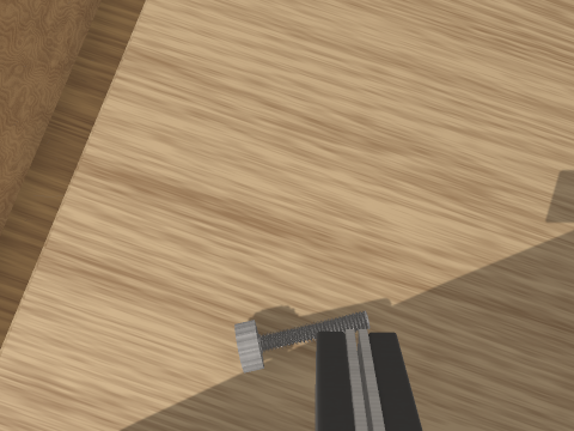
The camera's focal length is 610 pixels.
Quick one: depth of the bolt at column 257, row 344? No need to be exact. 9 inches.
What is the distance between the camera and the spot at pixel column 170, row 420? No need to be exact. 10 inches.
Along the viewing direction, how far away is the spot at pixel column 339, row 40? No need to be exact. 11 inches.
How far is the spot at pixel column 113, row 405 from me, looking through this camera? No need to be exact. 10 inches.
